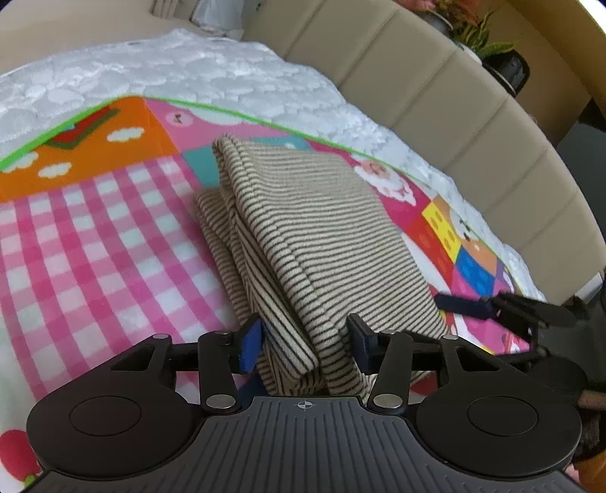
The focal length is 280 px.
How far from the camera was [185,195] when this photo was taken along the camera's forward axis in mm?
215

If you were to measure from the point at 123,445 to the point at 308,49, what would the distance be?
854mm

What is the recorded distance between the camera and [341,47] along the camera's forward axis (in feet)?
2.026

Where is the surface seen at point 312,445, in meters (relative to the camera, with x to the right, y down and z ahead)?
(0.002, 0.039, 0.047)

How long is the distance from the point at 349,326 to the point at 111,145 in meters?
0.243

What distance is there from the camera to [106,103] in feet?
0.725

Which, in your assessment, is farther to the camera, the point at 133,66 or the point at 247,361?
the point at 133,66

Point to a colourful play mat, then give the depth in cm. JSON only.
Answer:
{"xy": [94, 235], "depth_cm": 15.4}

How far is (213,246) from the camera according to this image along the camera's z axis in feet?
0.609

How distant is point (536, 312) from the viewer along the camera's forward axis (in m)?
0.156

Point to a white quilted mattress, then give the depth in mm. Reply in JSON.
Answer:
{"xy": [212, 72], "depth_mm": 400}

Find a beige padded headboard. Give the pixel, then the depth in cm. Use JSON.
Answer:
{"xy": [454, 113], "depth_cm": 60.4}

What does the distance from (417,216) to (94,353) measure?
1.330ft

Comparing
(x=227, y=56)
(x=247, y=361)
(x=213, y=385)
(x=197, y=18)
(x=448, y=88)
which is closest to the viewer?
(x=213, y=385)

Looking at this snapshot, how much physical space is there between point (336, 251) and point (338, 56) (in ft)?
2.323

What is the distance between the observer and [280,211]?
5.97 inches

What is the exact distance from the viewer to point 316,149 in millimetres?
373

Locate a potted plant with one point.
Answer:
[477, 34]

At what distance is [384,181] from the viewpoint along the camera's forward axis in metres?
0.405

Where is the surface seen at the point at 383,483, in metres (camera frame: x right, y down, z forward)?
(0.014, 0.041, 0.036)

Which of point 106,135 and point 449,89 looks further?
point 449,89
